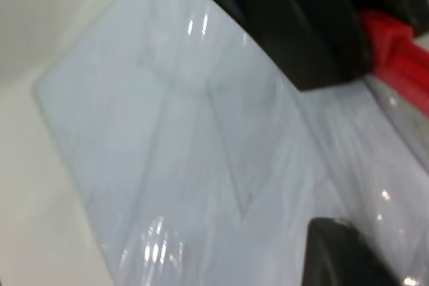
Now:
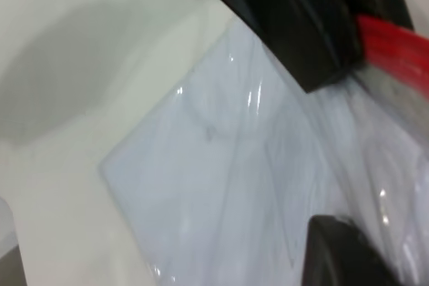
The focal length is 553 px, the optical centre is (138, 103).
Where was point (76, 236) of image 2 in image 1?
[37, 186]
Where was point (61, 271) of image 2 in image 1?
[23, 224]
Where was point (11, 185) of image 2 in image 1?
out of view
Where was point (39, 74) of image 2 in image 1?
out of view
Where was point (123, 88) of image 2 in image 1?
[80, 24]
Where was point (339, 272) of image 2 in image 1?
on the gripper
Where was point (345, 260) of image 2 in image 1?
on the gripper
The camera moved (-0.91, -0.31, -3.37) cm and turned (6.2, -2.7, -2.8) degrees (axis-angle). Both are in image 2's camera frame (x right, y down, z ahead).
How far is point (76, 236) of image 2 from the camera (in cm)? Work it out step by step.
Same point in image 1: (37, 186)
Lens distortion: small
With the camera's turn undone = (37, 186) rotated by (-6.2, 2.7, 2.8) degrees = (56, 243)
Disparity in x = 56 − 76 = -20 px
Pixels from centre = 56 − 138 = -82 px
Depth = (focal length × move right − pixels from centre × move ahead) ÷ disparity = (553 × (-0.91) − (-82) × (-3.37)) ÷ (-20) = (-503.23 − 276.34) ÷ (-20) = -779.57 ÷ (-20) = 39.0 cm
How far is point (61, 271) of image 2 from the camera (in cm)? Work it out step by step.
Same point in image 1: (23, 224)
Lens distortion: small
With the camera's turn undone = (23, 224) rotated by (-6.2, 2.7, 2.8) degrees = (40, 282)
Disparity in x = 40 − 61 = -21 px
Pixels from centre = 40 − 138 = -98 px
Depth = (focal length × move right − pixels from centre × move ahead) ÷ disparity = (553 × (-0.91) − (-98) × (-3.37)) ÷ (-21) = (-503.23 − 330.26) ÷ (-21) = -833.49 ÷ (-21) = 39.7 cm
